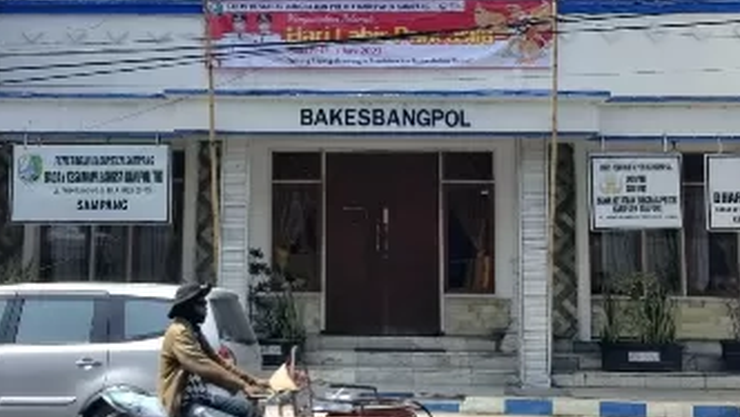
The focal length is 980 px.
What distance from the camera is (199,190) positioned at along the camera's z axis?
14.5 m

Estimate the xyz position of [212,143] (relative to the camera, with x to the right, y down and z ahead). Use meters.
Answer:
(-2.07, -0.85, 12.84)

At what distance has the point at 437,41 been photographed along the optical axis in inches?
570

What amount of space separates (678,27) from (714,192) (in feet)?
9.01

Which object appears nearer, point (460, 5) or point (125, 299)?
point (125, 299)

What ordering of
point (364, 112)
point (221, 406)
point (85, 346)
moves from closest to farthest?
point (221, 406)
point (85, 346)
point (364, 112)

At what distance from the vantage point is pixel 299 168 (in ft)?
48.7

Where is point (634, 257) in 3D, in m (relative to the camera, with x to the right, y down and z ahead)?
(3.85, 0.71, 14.53)

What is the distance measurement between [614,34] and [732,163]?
2649 millimetres

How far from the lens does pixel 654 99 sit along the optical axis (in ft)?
43.1

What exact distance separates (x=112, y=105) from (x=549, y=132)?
5.80 m

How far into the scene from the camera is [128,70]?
569 inches

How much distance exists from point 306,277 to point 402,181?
6.68 ft

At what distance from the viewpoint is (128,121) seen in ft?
43.0

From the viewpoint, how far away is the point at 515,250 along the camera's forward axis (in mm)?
14177

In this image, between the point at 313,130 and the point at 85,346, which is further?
the point at 313,130

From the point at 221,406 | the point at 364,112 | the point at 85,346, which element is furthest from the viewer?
the point at 364,112

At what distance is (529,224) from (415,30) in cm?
356

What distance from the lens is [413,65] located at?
1443cm

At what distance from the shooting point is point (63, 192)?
13.2 metres

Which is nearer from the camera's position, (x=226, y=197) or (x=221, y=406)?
(x=221, y=406)

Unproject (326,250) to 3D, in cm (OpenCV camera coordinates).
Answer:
(-66, 63, 1474)

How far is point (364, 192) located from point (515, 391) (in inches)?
149
